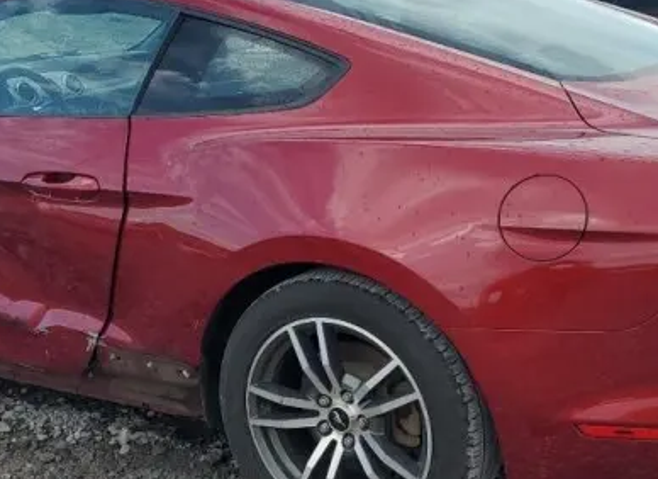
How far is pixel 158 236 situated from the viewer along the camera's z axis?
10.5 feet

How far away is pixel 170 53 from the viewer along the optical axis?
334 cm

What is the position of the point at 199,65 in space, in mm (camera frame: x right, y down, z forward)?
(-356, -476, 3286)

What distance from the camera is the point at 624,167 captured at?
2.63m

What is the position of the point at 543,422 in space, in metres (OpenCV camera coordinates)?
(0.49, 0.42, 2.75)

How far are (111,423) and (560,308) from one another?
6.15 feet

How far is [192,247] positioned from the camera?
3.13 m

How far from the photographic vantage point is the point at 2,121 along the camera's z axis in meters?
3.58

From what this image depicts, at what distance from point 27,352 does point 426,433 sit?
1.34 m

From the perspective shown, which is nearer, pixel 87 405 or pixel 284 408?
pixel 284 408

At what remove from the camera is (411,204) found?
2802 mm

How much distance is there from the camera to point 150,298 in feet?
10.7

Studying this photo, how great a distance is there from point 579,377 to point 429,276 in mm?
401

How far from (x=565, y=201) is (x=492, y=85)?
15.5 inches

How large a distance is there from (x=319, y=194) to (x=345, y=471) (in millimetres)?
746

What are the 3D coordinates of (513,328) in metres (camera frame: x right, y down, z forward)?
(0.41, 0.20, 2.70)

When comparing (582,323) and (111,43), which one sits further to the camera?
(111,43)

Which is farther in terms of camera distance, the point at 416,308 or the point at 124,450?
the point at 124,450

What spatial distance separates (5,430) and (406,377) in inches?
65.7

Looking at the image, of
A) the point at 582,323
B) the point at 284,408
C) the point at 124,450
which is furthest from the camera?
the point at 124,450

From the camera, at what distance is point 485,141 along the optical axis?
2.78m

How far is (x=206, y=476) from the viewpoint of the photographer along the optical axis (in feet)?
11.9

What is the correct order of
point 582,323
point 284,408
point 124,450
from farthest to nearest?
point 124,450 > point 284,408 > point 582,323
